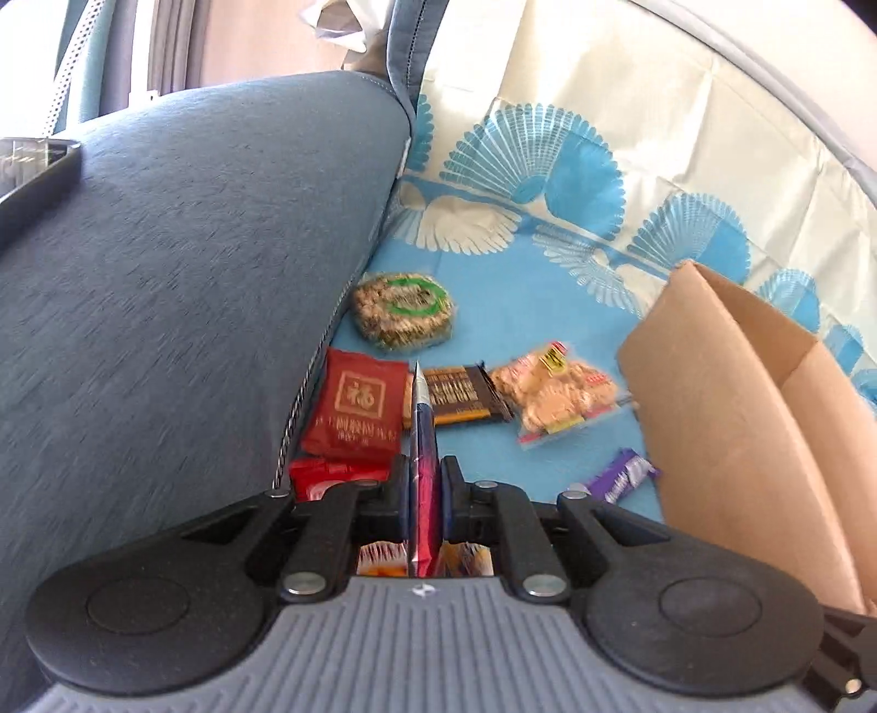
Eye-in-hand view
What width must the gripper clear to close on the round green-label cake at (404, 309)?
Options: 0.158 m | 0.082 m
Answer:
0.082 m
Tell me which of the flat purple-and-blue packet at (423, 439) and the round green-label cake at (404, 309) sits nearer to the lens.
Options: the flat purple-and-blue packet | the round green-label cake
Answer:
the flat purple-and-blue packet
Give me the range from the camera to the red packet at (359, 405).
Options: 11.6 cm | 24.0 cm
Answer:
24.0 cm
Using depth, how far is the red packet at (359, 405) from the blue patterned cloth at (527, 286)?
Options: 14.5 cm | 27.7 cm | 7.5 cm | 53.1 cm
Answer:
27.7 cm
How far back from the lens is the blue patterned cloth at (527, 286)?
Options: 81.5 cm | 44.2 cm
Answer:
44.2 cm
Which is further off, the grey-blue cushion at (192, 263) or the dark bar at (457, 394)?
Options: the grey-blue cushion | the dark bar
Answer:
the dark bar
